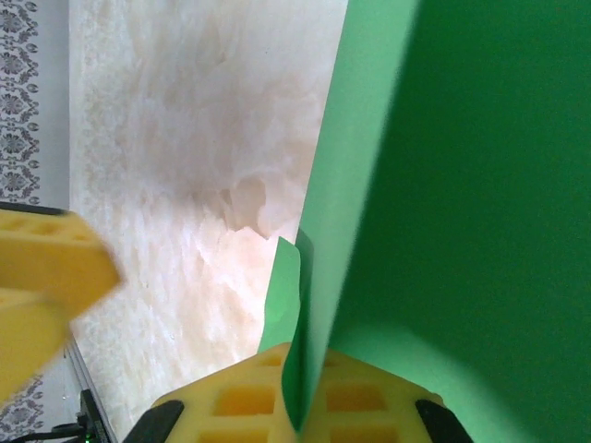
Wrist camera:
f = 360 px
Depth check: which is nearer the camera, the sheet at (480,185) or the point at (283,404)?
The point at (283,404).

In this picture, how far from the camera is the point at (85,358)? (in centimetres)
~50.1 centimetres.

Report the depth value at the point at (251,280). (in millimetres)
~169 millimetres.

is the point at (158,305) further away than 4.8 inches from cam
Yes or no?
Yes.

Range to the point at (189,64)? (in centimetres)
~21.3 centimetres.

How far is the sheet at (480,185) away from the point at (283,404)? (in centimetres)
~6.6 centimetres.

